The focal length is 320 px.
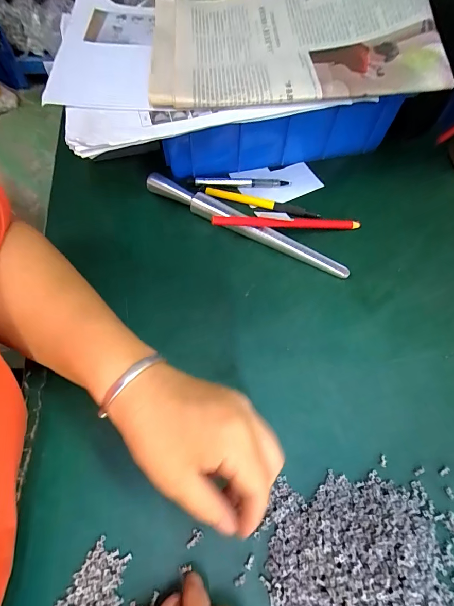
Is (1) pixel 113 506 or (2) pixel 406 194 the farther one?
(2) pixel 406 194

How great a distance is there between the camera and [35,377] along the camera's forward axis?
28.0 centimetres

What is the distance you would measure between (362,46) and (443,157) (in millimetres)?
178

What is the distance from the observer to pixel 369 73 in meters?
0.298

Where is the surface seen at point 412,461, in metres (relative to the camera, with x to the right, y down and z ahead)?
(0.149, 0.128, 0.258)

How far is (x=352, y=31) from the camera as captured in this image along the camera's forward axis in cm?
32.0

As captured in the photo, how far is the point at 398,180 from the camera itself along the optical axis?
0.398 metres

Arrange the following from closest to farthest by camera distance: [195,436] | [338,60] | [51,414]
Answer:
[195,436] < [51,414] < [338,60]

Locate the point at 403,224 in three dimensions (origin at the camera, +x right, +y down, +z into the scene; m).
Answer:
(0.199, -0.088, 0.363)

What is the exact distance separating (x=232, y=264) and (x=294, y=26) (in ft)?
0.807

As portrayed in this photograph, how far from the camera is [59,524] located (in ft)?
0.774

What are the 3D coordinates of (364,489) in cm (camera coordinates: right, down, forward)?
(10.5, 14.2, 24.5)

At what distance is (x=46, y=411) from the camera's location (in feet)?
0.886

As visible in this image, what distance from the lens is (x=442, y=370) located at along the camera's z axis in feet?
0.949

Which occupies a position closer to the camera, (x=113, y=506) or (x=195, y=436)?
(x=195, y=436)

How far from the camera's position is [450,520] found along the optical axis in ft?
0.789

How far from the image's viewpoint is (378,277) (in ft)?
1.078

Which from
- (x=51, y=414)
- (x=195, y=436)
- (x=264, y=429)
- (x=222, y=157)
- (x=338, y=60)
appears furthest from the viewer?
(x=222, y=157)

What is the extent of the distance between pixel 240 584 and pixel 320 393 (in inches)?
5.79

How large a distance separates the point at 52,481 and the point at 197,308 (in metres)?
0.184

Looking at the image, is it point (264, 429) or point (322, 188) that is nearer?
point (264, 429)

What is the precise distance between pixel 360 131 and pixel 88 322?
356 mm

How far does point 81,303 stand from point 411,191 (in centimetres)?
38.7
